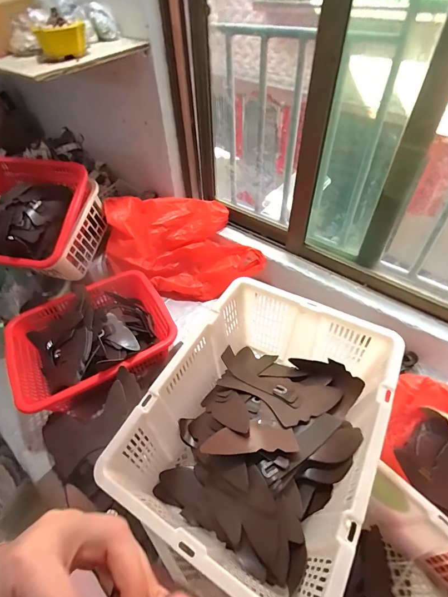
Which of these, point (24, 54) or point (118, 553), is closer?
point (118, 553)

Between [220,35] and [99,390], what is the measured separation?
0.932 metres

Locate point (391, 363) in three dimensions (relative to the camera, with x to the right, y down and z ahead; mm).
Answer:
(239, 93, 462)

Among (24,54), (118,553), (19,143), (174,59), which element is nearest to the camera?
(118,553)

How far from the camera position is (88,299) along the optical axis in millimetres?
873

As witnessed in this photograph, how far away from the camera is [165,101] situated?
87.4 cm

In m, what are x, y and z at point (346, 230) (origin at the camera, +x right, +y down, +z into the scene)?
(0.323, -0.179, 0.846)

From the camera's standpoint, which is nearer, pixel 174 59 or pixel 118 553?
pixel 118 553

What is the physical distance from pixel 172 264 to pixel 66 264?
1.012 ft

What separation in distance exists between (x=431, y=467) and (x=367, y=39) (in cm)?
80.6

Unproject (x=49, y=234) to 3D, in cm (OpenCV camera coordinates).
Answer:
(-47.7, -17.5, 84.0)

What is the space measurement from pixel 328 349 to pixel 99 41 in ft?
2.925

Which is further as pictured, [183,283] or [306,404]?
[183,283]

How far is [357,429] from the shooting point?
46.7 cm

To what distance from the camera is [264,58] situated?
29.64 inches

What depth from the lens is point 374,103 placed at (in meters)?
0.696

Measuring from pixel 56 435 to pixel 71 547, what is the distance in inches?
23.20

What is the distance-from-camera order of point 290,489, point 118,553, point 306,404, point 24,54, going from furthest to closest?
point 24,54, point 306,404, point 290,489, point 118,553

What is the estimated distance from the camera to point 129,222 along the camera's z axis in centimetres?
93.0

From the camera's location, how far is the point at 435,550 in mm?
523

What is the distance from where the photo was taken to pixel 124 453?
1.364ft

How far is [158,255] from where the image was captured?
0.998 metres

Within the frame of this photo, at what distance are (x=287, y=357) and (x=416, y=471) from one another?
0.298m
